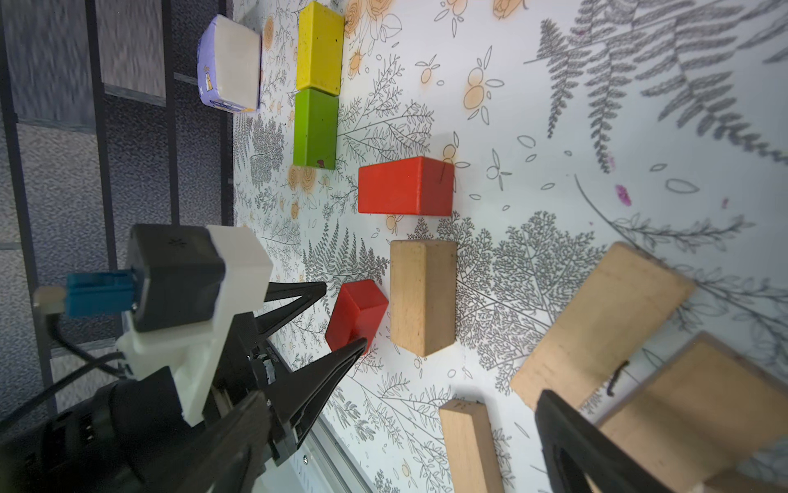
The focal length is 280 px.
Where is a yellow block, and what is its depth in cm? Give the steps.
Pixel: (321, 24)
Endpoints: (298, 47), (342, 49)
Apparent span = √((342 - 298)² + (49 - 47)²) = 44 px
Real span ≈ 3.8 cm
Depth = focal length × real span / apparent span = 280 × 3.8 / 44 = 24.2 cm
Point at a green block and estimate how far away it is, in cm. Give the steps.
Pixel: (316, 105)
Endpoints: (294, 127), (336, 129)
Apparent span = √((336 - 294)² + (129 - 127)²) = 42 px
Real span ≈ 3.8 cm
Depth = focal length × real span / apparent span = 280 × 3.8 / 42 = 25.3 cm
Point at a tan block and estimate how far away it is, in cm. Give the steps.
Pixel: (422, 295)
Endpoints: (422, 356), (423, 240)
Apparent span = √((423 - 422)² + (356 - 240)²) = 116 px
Real span ≈ 6.0 cm
Depth = focal length × real span / apparent span = 280 × 6.0 / 116 = 14.5 cm
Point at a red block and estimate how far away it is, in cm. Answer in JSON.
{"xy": [408, 185], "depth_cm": 15.3}
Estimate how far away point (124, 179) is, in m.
0.483
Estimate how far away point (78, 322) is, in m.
0.487
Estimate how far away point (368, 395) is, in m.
0.242
